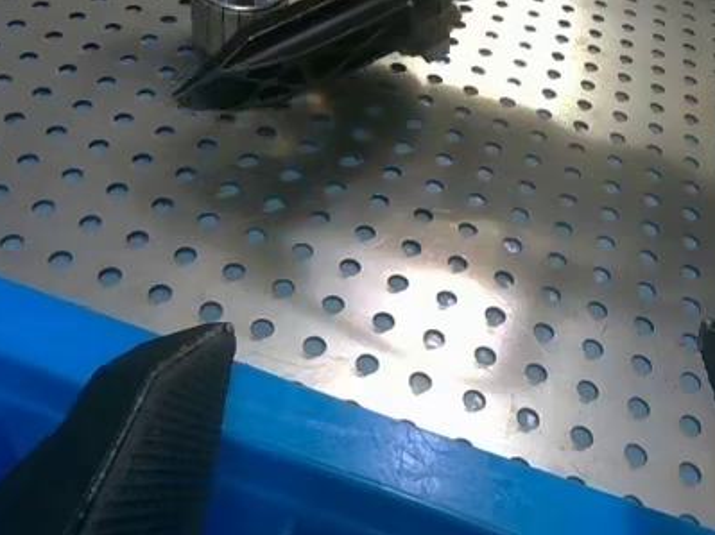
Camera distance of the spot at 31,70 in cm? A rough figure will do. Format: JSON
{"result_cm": 25}
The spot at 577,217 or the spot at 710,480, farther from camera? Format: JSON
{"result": "spot at 577,217"}
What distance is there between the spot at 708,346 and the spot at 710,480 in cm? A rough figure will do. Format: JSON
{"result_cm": 11}
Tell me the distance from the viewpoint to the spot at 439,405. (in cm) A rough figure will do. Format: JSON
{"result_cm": 19}
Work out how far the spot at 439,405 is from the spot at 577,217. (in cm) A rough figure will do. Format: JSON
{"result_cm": 9}
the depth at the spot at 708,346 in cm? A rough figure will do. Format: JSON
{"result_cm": 9}
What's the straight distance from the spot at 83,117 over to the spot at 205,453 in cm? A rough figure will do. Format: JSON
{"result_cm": 18}
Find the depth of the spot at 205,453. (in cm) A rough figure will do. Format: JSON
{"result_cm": 9}
